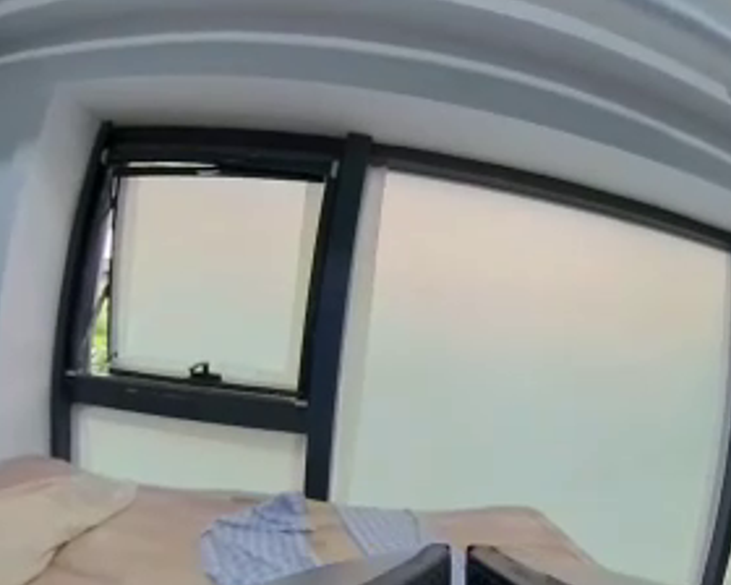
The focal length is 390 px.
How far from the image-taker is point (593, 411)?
1.23 m

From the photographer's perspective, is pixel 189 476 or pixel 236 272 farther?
pixel 236 272

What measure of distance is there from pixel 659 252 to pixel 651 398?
1.986 feet

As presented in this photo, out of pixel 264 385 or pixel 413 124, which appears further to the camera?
pixel 264 385

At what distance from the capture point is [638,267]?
1.32 metres

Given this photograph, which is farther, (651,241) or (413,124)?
(651,241)

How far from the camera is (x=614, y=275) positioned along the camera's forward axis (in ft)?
4.31

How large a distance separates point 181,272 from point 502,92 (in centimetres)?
119.6

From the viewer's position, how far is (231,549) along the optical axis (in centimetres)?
60.3

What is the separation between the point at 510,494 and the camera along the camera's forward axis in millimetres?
1191

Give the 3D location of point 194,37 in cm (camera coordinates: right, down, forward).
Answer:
(-52.5, -75.4, 109.4)

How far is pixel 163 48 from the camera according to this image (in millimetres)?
1087

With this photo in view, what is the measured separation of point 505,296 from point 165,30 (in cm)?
137.7

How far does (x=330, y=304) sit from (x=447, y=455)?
2.070 feet

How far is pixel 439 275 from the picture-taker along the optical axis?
132.1cm

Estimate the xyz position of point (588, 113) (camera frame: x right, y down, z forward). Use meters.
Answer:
(0.640, -0.565, 1.035)

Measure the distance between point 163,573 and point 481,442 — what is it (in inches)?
40.26

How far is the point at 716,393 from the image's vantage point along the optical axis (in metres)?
1.22

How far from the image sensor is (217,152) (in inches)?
52.60

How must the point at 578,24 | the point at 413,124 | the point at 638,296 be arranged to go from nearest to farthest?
the point at 578,24, the point at 413,124, the point at 638,296

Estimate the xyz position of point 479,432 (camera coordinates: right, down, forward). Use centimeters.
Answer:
(37.4, 47.1, 123.2)

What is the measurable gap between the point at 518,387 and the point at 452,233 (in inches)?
22.99

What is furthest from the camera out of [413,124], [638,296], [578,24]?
[638,296]
